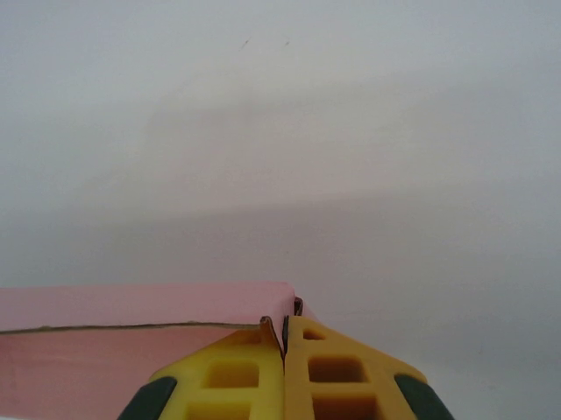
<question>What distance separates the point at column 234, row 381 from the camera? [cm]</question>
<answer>7.4cm</answer>
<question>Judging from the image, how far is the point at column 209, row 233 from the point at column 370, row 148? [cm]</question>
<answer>12.5cm</answer>
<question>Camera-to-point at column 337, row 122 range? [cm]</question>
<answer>24.9cm</answer>
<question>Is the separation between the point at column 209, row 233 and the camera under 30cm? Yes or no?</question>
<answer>Yes</answer>
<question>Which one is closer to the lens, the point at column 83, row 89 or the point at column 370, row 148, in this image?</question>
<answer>The point at column 370, row 148</answer>
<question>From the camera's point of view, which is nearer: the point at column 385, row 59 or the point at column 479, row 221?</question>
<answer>The point at column 479, row 221</answer>
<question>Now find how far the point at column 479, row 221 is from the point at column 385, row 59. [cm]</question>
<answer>14.4cm</answer>
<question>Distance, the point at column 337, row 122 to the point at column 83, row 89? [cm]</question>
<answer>26.5cm</answer>
